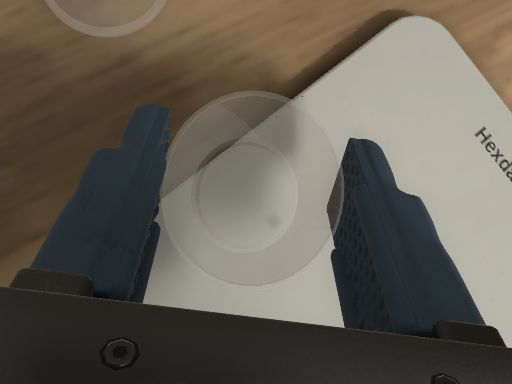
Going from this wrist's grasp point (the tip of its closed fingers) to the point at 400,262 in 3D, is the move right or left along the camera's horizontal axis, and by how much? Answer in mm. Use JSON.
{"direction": "right", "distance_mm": 31}

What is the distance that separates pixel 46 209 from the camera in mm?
214

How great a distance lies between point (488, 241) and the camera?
0.219m

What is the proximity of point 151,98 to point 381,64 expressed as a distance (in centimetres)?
10.8

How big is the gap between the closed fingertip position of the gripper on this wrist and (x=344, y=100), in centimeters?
8.1

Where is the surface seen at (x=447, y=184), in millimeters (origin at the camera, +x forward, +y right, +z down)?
(219, 88, -3)

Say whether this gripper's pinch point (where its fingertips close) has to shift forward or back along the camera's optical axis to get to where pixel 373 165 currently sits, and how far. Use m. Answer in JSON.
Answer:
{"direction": "back", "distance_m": 0.019}

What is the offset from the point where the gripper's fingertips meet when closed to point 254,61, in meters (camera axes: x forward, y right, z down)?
(0.078, 0.000, -0.053)

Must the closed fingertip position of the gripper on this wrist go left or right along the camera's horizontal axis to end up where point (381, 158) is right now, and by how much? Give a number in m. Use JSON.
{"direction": "right", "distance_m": 0.037}

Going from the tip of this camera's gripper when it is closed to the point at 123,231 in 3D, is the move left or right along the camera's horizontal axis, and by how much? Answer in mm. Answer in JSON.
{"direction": "left", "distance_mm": 25}

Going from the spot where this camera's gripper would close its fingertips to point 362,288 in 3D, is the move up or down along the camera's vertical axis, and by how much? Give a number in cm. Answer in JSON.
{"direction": "down", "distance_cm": 3.4}

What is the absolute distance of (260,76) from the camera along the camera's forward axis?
23.1cm

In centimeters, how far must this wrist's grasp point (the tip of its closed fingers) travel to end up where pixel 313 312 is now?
8.6

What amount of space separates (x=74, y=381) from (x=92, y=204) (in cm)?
4.8

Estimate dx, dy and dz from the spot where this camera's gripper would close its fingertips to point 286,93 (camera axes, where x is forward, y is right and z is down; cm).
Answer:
(7.9, 1.5, -3.8)

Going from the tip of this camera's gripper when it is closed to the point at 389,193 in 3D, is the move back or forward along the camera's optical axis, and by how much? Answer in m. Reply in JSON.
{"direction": "back", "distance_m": 0.031}

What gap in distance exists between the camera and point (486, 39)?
0.247 m

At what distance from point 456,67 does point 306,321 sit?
13.6 cm

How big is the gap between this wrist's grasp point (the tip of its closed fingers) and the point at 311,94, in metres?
0.075

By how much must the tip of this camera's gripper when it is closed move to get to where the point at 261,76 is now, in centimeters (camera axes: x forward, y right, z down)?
(7.8, 0.3, -4.6)
